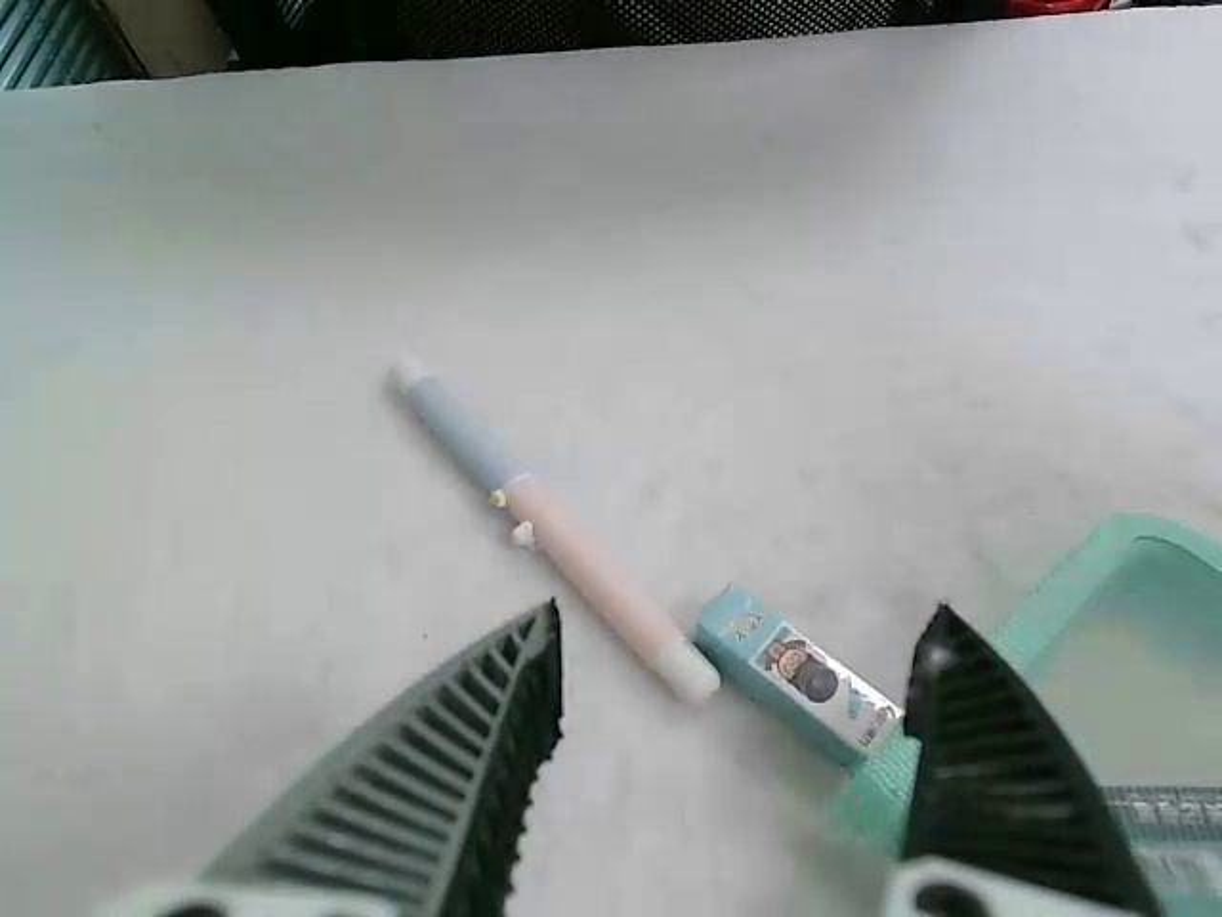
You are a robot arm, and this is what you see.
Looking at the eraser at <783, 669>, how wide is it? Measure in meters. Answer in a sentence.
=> To fit around the eraser at <783, 669>, the fingers should spread 0.018 meters.
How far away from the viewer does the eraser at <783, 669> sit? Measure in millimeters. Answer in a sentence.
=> Measured from the camera, the eraser at <783, 669> is 195 millimeters away.
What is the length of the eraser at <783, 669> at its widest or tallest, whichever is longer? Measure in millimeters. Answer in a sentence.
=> The longest visible dimension of the eraser at <783, 669> is 49 millimeters.
